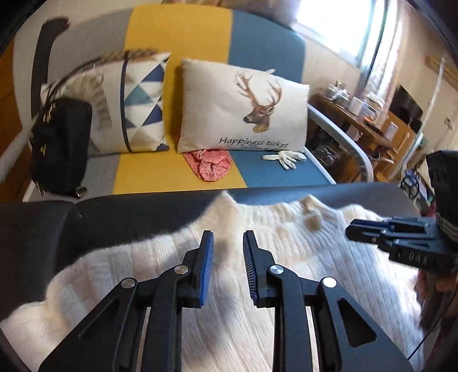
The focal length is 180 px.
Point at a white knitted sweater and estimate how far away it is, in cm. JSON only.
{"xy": [229, 291], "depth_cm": 12.3}
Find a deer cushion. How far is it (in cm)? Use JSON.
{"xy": [243, 109], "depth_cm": 51.7}
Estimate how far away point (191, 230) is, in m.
0.146
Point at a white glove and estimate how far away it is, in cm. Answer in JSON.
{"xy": [283, 158], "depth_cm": 63.5}
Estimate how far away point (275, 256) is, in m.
0.149
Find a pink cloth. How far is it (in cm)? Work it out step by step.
Position in the image: (209, 166)
Endpoints: (189, 165), (231, 165)
Size in the image = 231 - 189 = 42 px
Actual size ~ 13.4 cm
Depth = focal length * actual size / size in the image = 180 * 13.4 / 42 = 57.4 cm
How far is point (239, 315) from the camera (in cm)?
11.1
